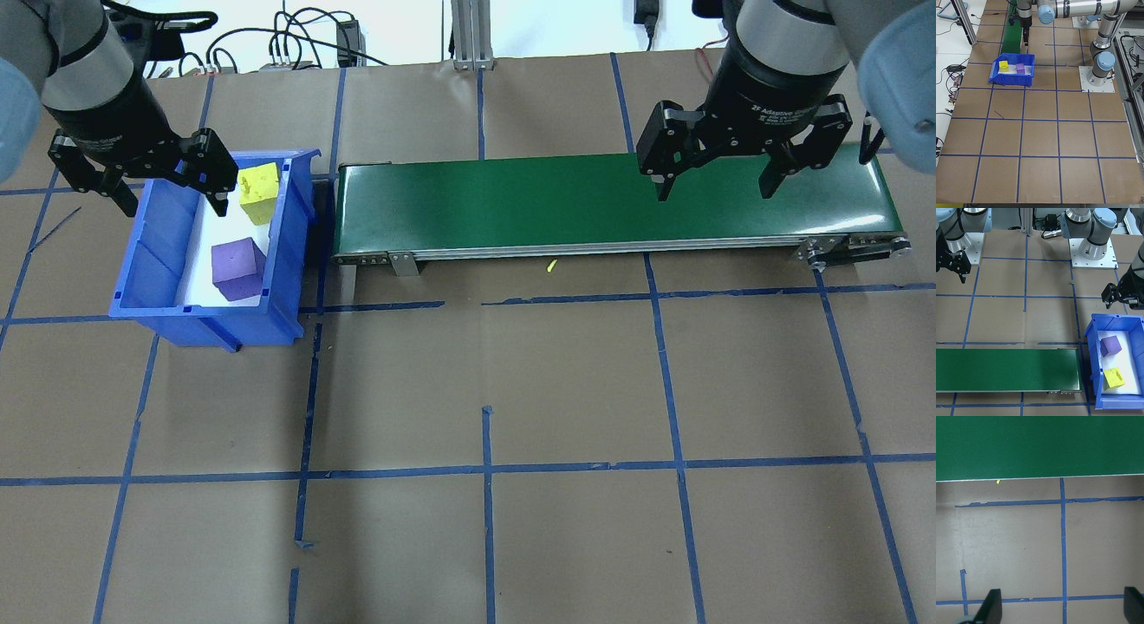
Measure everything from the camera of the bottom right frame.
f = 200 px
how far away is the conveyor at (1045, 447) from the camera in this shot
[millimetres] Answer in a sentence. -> The conveyor at (1045, 447) is at a depth of 381 millimetres.
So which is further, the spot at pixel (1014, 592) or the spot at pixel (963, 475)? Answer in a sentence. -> Comparing the spot at pixel (1014, 592) with the spot at pixel (963, 475), the object at greater depth is the spot at pixel (1014, 592).
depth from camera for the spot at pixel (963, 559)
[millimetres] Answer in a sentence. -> Relative to the camera, the spot at pixel (963, 559) sits at a depth of 491 millimetres.
